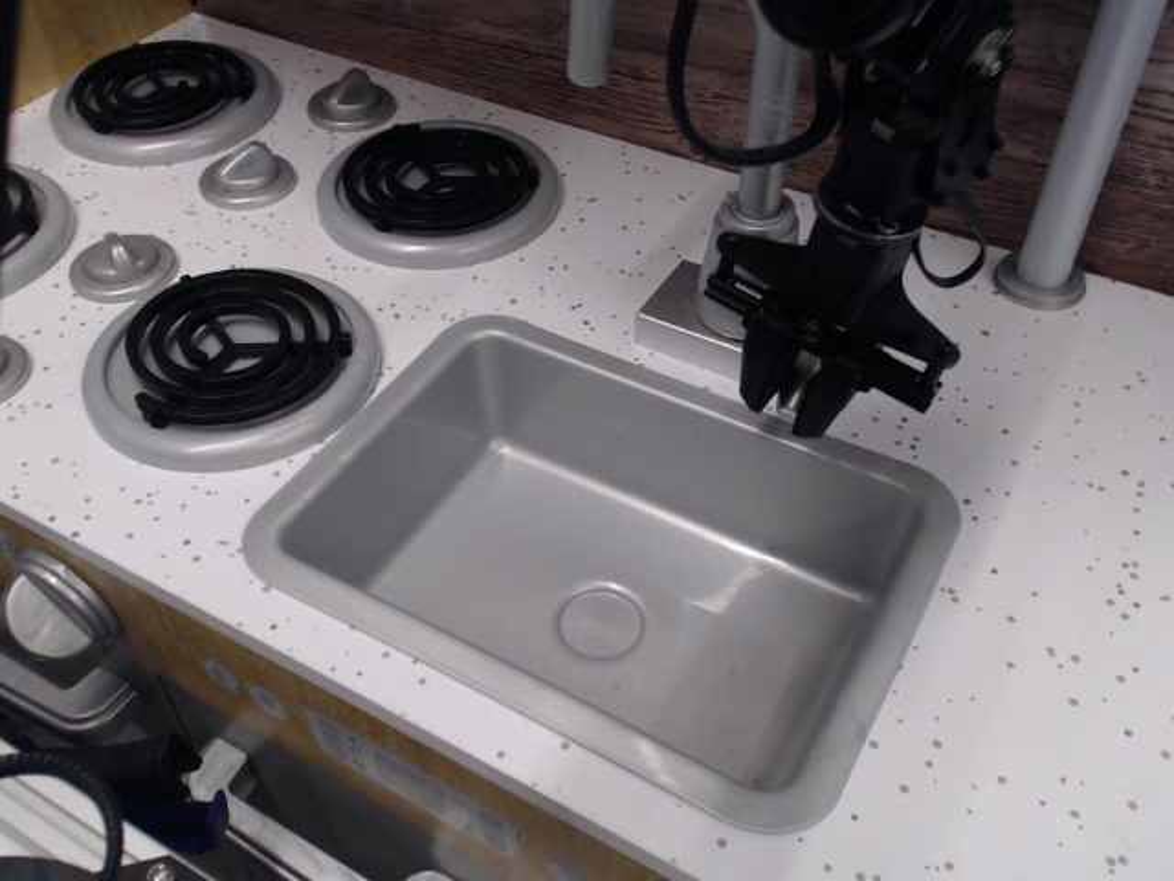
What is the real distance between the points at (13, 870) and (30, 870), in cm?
0.4
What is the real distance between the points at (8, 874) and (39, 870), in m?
0.007
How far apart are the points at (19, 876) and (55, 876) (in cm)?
0.8
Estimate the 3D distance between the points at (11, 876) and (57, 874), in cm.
1.0
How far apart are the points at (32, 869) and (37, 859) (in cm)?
0.2
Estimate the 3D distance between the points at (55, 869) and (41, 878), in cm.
0.3
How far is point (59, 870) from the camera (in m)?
0.26
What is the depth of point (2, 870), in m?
0.26
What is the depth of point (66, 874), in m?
0.26
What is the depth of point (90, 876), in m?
0.26
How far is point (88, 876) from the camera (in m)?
0.26
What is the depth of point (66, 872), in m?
0.26
